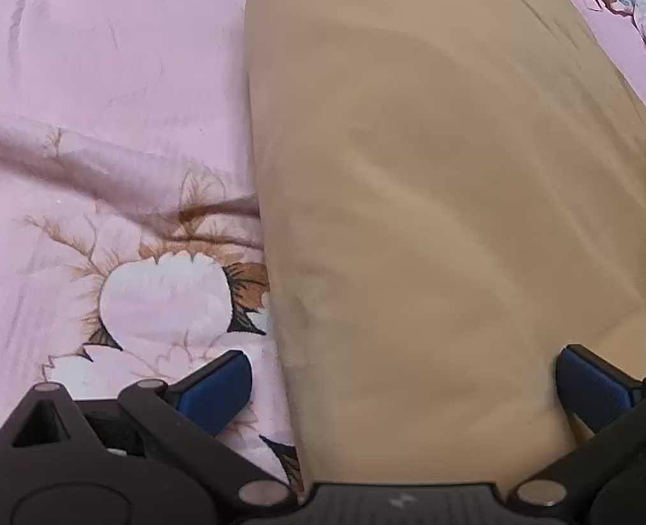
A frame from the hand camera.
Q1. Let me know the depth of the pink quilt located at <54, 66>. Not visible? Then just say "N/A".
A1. 0.192 metres.

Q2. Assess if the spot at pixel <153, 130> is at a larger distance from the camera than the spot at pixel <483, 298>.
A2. Yes.

